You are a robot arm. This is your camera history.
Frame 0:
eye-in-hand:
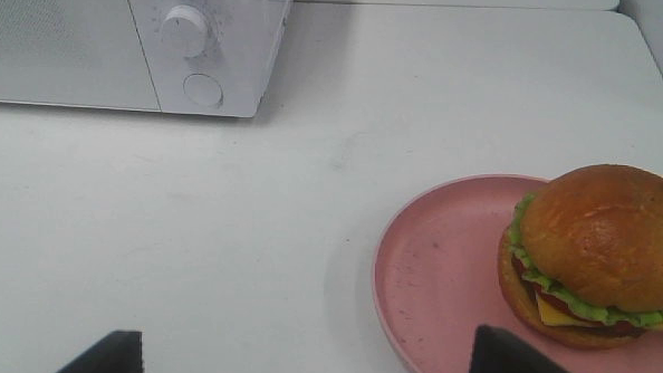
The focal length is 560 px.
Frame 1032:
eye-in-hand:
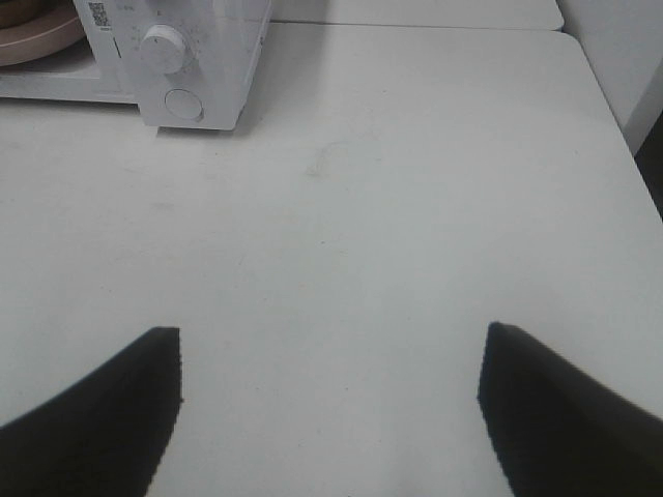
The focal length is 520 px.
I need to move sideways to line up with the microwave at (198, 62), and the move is 110 millimeters left.
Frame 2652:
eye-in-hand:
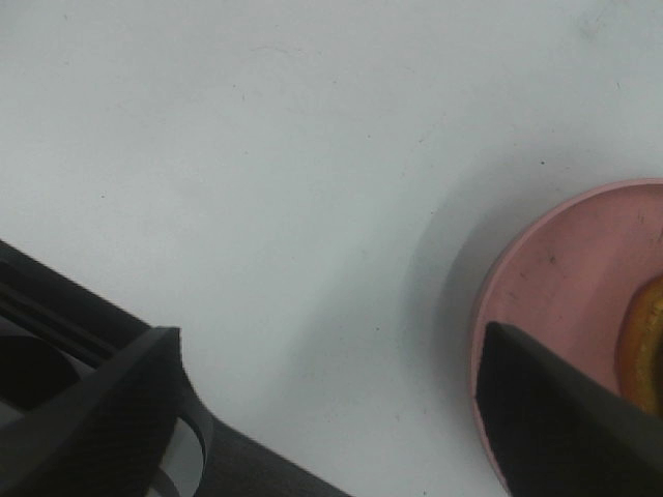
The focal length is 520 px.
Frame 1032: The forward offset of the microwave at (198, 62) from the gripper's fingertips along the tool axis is 384 millimeters.
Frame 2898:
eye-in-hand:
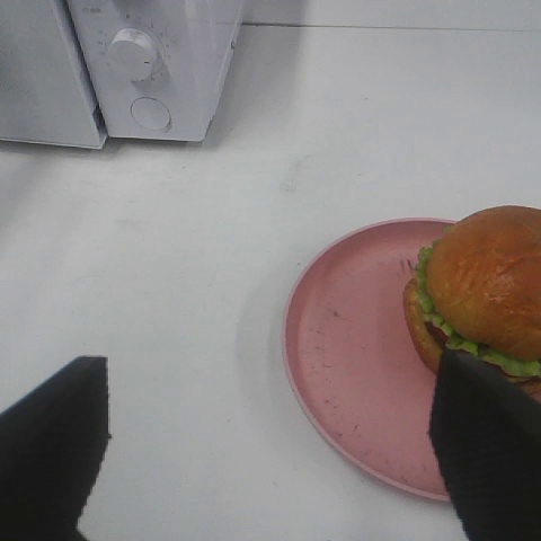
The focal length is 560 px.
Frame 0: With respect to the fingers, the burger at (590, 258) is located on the right.
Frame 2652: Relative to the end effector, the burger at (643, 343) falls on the right.
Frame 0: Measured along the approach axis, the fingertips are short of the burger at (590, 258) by 185 millimeters.
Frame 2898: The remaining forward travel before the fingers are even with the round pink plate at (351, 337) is 247 millimeters.
